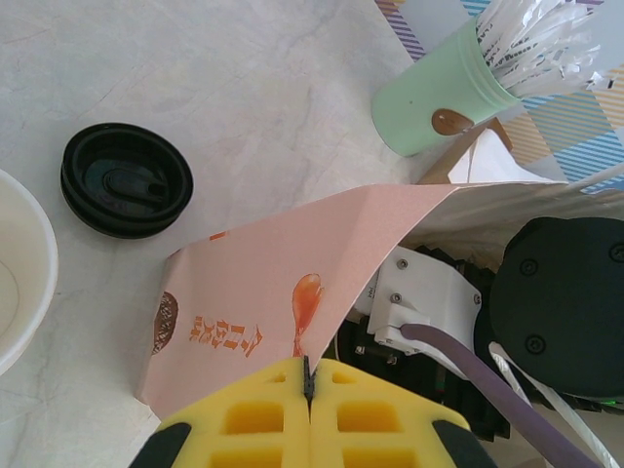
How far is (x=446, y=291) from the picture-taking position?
0.613 feet

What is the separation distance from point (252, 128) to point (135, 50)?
126 millimetres

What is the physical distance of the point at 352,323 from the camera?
0.204m

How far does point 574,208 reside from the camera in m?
0.170

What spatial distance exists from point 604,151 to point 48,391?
771 millimetres

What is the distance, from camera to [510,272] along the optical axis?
14.3cm

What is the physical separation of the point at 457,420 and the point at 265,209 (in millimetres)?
331

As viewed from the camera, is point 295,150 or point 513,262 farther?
point 295,150

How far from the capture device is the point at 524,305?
0.447ft

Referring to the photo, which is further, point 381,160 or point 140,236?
point 381,160

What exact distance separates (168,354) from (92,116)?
205 millimetres

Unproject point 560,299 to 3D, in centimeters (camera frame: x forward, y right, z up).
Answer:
(12.8, 8.5, -2.2)

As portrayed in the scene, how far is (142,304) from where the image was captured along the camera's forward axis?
29.6cm

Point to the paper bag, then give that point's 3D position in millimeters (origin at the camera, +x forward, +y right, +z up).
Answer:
(283, 278), at (145, -9, -16)

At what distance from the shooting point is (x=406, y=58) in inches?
23.45

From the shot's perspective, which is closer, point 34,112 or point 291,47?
point 34,112

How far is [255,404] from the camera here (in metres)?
0.071

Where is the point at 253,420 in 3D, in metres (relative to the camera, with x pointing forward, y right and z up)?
(0.072, -0.010, -0.035)
